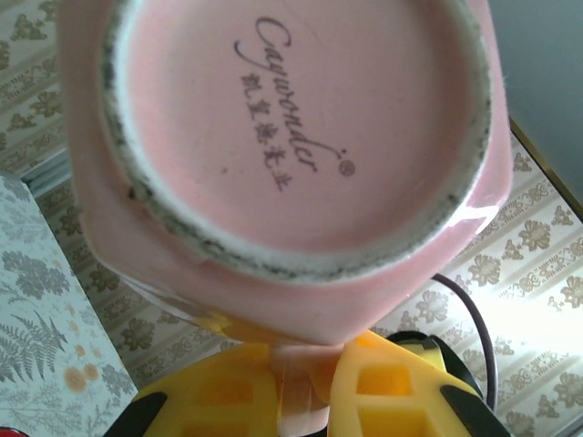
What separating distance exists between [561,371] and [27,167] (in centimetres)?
116.9

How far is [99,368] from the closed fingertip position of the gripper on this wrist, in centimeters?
62.8

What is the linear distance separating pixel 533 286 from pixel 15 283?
938 millimetres

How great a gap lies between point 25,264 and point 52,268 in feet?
0.199

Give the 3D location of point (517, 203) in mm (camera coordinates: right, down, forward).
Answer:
(481, -34, 758)

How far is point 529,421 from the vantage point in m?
0.695

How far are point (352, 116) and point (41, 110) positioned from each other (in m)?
0.758

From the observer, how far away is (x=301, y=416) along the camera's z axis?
0.084 meters

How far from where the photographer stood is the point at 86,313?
25.24 inches

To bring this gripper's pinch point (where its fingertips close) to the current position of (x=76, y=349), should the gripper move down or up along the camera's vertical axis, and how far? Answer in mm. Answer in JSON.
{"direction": "down", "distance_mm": 174}

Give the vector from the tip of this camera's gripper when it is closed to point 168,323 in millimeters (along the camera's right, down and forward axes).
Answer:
(-261, 180, 629)

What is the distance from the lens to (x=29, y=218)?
0.649 meters

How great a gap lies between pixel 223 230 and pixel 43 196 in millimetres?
903

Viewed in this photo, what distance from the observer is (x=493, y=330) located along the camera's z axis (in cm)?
72.0

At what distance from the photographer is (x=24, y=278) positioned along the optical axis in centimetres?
54.7

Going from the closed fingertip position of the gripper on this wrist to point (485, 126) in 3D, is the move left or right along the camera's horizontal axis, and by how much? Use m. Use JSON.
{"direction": "right", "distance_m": 0.027}

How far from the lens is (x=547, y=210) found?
75.3 centimetres

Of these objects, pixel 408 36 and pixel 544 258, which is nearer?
pixel 408 36

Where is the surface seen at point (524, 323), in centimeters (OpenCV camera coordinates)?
(47.1, 21.5, 72.1)

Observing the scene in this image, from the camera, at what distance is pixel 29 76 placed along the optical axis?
21.93 inches

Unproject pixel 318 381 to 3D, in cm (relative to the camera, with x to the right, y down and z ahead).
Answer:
(0.5, 3.6, 7.8)

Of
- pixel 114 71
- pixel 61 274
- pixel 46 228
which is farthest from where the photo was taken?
pixel 46 228

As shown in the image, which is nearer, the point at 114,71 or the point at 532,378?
the point at 114,71

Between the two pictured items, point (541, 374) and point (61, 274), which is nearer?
point (61, 274)

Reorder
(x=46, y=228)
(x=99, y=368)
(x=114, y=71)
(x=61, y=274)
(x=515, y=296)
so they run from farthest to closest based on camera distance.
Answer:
1. (x=515, y=296)
2. (x=46, y=228)
3. (x=61, y=274)
4. (x=99, y=368)
5. (x=114, y=71)

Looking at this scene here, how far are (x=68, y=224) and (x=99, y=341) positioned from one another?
28.4cm

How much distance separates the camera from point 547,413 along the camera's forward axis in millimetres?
696
